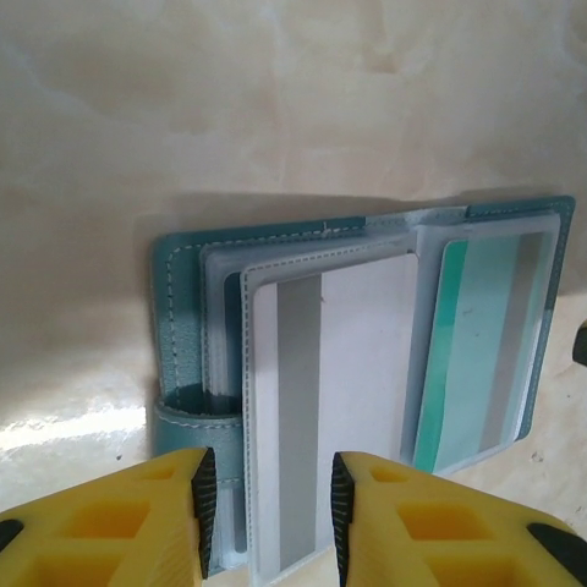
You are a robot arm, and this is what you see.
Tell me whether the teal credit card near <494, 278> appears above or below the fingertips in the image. above
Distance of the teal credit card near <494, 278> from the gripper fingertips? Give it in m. ~0.105m
